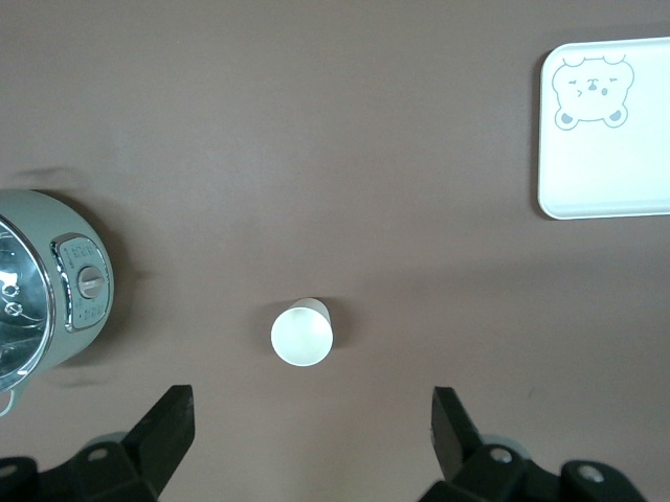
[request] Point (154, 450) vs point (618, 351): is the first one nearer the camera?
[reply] yes
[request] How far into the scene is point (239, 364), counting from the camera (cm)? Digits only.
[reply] 60.2
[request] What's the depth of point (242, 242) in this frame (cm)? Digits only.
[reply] 57.2
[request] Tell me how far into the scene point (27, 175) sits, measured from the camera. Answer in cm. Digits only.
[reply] 56.7
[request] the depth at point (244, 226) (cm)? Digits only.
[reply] 56.8
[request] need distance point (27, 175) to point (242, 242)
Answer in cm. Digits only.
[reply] 31.7
